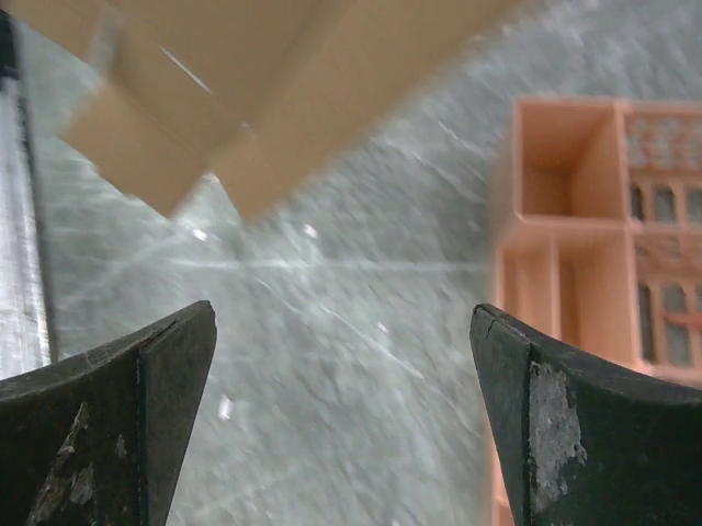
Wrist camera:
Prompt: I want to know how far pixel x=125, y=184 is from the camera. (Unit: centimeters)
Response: Around 28.7 cm.

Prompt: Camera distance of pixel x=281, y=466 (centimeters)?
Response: Around 30.5 cm.

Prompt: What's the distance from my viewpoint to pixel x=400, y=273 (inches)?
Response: Around 13.3 in.

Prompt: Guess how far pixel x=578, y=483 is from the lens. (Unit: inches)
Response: Around 3.0 in.

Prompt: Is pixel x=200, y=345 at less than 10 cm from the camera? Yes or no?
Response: No.

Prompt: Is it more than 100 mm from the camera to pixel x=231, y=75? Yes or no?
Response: Yes.

